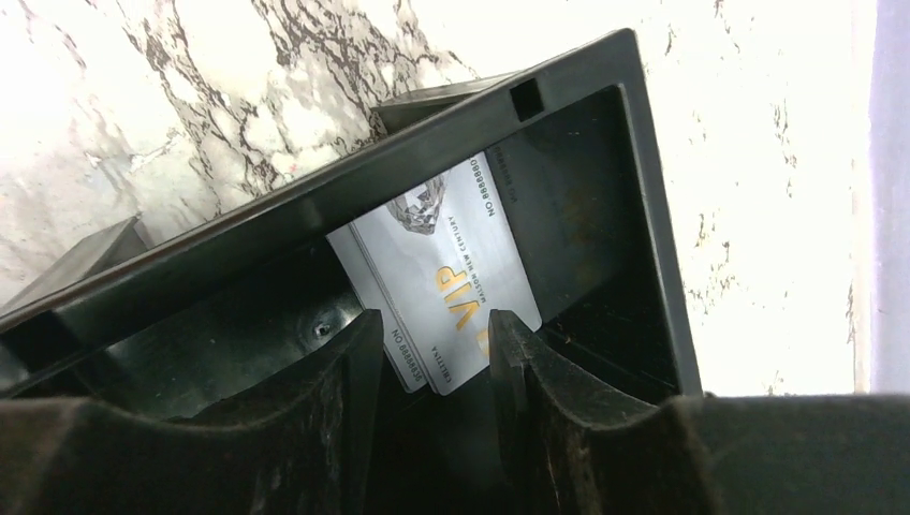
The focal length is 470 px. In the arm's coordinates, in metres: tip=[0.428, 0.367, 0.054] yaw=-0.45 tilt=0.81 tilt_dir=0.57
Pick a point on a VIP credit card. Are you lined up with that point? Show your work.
VIP credit card: pixel (437, 244)
Where the gripper would land if lowered straight down: (407, 299)
Error right in the picture ≈ 0.012 m
Error up in the picture ≈ 0.019 m
Picture right, in the arm's axes = (cos(yaw), sin(yaw)) = (cos(-0.45), sin(-0.45)) = (0.900, -0.435)
Picture up, in the arm's axes = (-sin(yaw), cos(yaw)) = (0.435, 0.900)
Move = error right * picture right + error up * picture up = 0.012 * (0.900, -0.435) + 0.019 * (0.435, 0.900) = (0.019, 0.012) m
Goal = tip + move = (0.428, 0.367) + (0.019, 0.012) = (0.447, 0.379) m
Distance to move = sqrt(0.019^2 + 0.012^2) = 0.022 m
Lined up (within 0.02 m)? 0.022 >= 0.02, so no
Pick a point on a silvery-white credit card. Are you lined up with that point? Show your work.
Silvery-white credit card: pixel (342, 240)
Where the gripper would land if lowered straight down: (407, 299)
Error right in the picture ≈ -0.022 m
Error up in the picture ≈ 0.023 m
Picture right, in the arm's axes = (cos(yaw), sin(yaw)) = (cos(-0.45), sin(-0.45)) = (0.900, -0.435)
Picture up, in the arm's axes = (-sin(yaw), cos(yaw)) = (0.435, 0.900)
Move = error right * picture right + error up * picture up = -0.022 * (0.900, -0.435) + 0.023 * (0.435, 0.900) = (-0.010, 0.030) m
Goal = tip + move = (0.428, 0.367) + (-0.010, 0.030) = (0.418, 0.397) m
Distance to move = sqrt((-0.010)^2 + 0.030^2) = 0.032 m
Lined up (within 0.02 m)? 0.032 >= 0.02, so no
